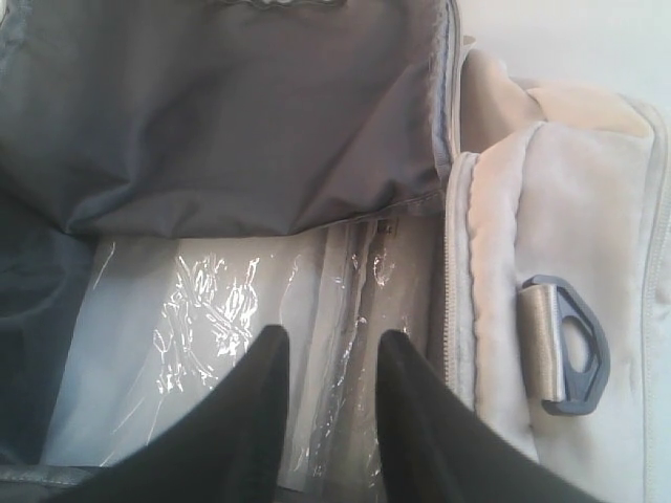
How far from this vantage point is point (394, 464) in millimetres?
95

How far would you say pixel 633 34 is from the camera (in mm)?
367

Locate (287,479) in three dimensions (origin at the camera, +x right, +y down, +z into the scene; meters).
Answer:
(-0.026, 0.136, 0.282)

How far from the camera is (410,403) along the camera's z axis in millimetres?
85

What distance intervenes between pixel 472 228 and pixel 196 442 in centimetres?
14.7

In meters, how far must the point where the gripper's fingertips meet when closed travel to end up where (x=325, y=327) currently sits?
0.193

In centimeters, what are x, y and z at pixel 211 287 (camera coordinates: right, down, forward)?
(-7.9, 3.8, 33.1)

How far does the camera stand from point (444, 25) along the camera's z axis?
304 mm

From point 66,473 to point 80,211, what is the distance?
0.158 meters

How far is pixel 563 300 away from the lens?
7.31 inches

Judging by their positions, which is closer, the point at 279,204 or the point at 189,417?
the point at 189,417

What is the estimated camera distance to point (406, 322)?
30.2 cm

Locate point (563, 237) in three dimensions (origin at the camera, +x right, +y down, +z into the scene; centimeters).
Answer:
(8.6, 0.3, 19.6)

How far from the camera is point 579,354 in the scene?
180 mm

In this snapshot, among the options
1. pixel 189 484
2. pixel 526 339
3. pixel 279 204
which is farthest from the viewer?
pixel 279 204

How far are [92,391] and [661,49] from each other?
0.440 m

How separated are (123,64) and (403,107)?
0.203 m

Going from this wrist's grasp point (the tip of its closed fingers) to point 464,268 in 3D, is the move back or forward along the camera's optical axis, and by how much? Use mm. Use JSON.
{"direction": "forward", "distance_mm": 69}

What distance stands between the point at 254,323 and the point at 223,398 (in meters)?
0.237

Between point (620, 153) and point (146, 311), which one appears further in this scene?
point (146, 311)

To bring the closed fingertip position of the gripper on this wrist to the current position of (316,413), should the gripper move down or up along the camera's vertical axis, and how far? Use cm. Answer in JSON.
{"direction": "down", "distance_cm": 7.2}

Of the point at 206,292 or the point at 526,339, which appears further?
the point at 206,292

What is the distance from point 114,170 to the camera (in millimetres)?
339

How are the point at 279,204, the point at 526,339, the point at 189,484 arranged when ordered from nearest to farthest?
1. the point at 189,484
2. the point at 526,339
3. the point at 279,204

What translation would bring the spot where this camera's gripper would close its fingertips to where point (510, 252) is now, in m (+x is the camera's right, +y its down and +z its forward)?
(0.065, -0.023, 0.070)

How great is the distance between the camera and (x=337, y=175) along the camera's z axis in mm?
289
